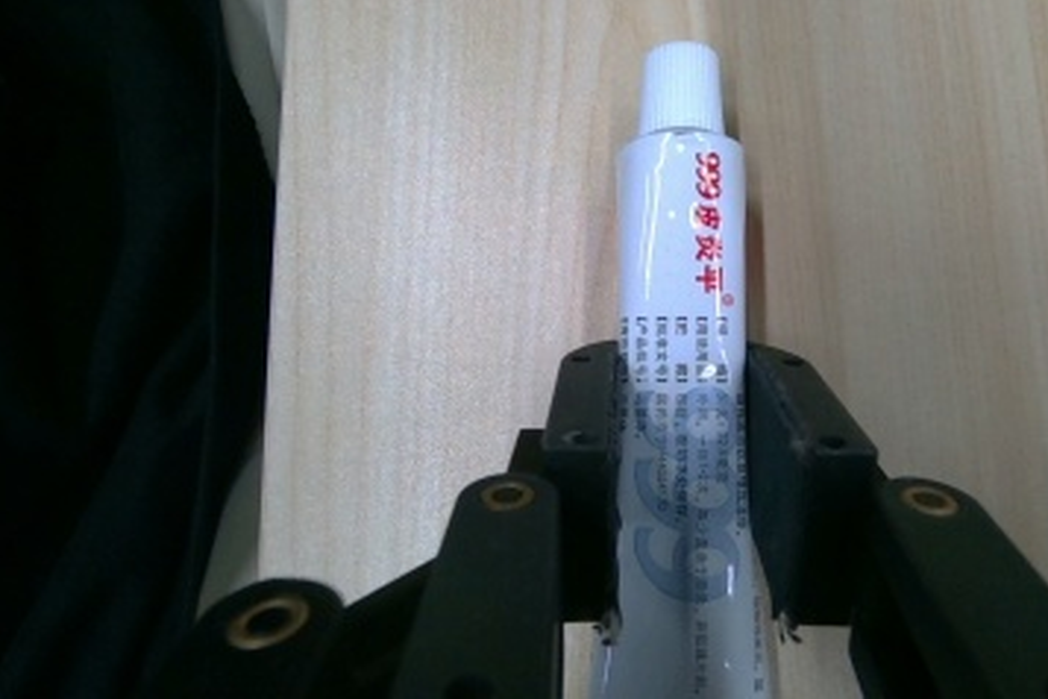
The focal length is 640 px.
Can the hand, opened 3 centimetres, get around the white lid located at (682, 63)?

Yes.

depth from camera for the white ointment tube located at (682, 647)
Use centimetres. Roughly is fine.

Looks like 8 centimetres.

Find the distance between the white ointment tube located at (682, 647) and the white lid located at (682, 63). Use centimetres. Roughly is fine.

It comes to 8 centimetres.

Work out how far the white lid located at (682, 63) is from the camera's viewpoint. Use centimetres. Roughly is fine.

I'd say 9 centimetres.

